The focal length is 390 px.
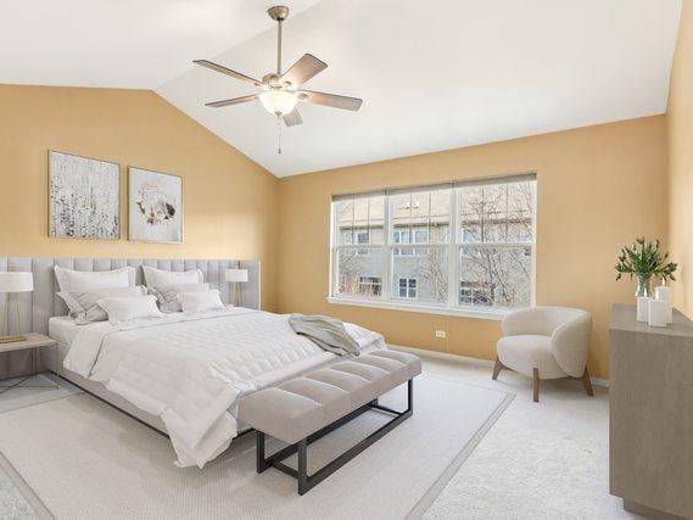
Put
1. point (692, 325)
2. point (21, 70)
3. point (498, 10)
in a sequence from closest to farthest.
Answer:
point (692, 325), point (498, 10), point (21, 70)

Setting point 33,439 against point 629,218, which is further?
point 629,218

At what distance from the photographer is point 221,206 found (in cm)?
553

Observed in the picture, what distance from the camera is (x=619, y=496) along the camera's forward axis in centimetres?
185

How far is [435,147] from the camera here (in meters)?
4.68

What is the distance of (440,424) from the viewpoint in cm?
285

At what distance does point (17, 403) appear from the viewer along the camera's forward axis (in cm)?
325

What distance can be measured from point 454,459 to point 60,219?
4.31m

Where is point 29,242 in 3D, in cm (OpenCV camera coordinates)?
(-309, -17, 391)

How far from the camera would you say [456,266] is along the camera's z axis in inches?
186

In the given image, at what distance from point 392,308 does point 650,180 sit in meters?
3.09

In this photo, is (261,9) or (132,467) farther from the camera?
(261,9)

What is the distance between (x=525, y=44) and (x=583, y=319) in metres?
2.34

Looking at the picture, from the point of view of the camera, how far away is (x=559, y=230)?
394 centimetres

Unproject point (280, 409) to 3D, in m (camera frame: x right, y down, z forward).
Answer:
(-0.34, 0.78, 2.03)

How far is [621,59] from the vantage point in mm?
2931

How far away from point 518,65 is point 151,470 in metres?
3.91

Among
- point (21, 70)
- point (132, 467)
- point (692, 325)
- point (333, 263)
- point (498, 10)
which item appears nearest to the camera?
point (692, 325)

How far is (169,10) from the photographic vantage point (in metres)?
2.83

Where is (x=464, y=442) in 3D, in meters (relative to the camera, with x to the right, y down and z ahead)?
(0.80, 1.23, 2.58)

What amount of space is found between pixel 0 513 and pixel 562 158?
194 inches

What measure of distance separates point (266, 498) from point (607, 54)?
12.6ft

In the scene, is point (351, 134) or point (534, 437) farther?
point (351, 134)
